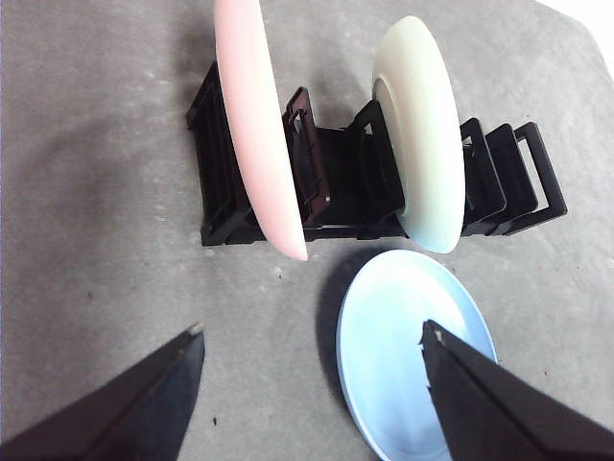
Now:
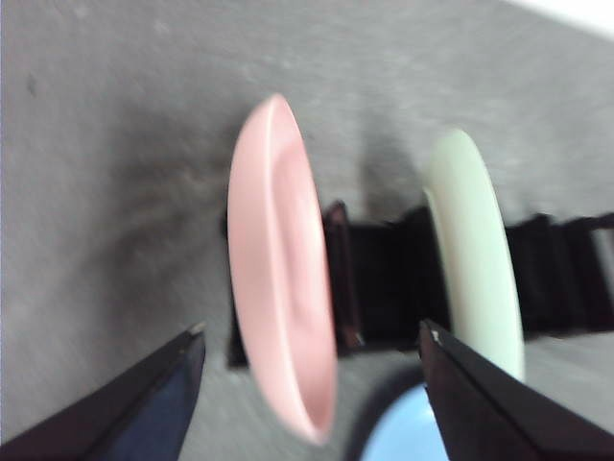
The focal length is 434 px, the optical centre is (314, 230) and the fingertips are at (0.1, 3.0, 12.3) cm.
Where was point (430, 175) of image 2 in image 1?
[384, 60]
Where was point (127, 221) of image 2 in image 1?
[96, 110]
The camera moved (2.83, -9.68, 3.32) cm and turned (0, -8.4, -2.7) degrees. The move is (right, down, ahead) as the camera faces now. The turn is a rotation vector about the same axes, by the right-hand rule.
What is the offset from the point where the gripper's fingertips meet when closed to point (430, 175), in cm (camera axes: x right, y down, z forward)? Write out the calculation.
Same point in image 1: (384, 60)
Lens distortion: small
With the camera's turn undone = (384, 60) rotated by (0, 8.4, 2.7) degrees = (460, 59)
Shift in y = 59 - 175 = -116 px
Pixels from centre = 59 - 230 = -171 px
Depth = (focal length * move down - pixels from centre * move ahead) / shift = (434 * (-9.68) - (-171) * 3.32) / (-116) = (-4201.12 - (-567.72)) / (-116) = -3633.4 / (-116) = 31.3 cm
Right of the camera = (x - centre x) * depth / focal length = (430 - 314) * 31.3 / 434 = 8.4 cm
Down from the camera = (y - centre y) * depth / focal length = (175 - 230) * 31.3 / 434 = -4.0 cm
From the fingertips = (right, down, depth) - fingertips = (8.4, -4.0, 31.3) - (0.1, 3.0, 12.3) = (8.3, -7.0, 19.0) cm
Would closing now pinch that exact spot? no
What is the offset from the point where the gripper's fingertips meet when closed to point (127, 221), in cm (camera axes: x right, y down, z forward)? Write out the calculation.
Same point in image 1: (96, 110)
Lens distortion: small
With the camera's turn undone = (96, 110) rotated by (0, 8.4, 2.7) degrees = (176, 109)
Shift in y = 109 - 221 = -112 px
Pixels from centre = 109 - 230 = -121 px
Depth = (focal length * move down - pixels from centre * move ahead) / shift = (434 * (-9.68) - (-121) * 3.32) / (-112) = (-4201.12 - (-401.72)) / (-112) = -3799.4 / (-112) = 33.9 cm
Right of the camera = (x - centre x) * depth / focal length = (127 - 314) * 33.9 / 434 = -14.6 cm
Down from the camera = (y - centre y) * depth / focal length = (221 - 230) * 33.9 / 434 = -0.7 cm
From the fingertips = (right, down, depth) - fingertips = (-14.6, -0.7, 33.9) - (0.1, 3.0, 12.3) = (-14.7, -3.7, 21.6) cm
Would closing now pinch that exact spot? no
